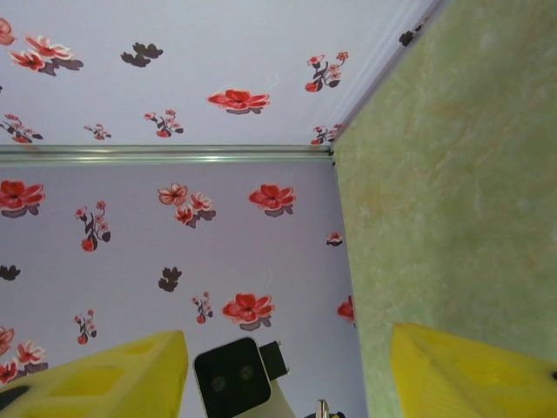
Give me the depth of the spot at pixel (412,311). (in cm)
53 cm.
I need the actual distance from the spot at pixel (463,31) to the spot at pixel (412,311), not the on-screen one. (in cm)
39 cm.
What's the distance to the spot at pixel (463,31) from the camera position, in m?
0.40 m.
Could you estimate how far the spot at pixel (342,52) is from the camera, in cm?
55 cm.
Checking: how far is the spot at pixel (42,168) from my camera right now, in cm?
77 cm.
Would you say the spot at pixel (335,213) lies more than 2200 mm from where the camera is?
Nope.
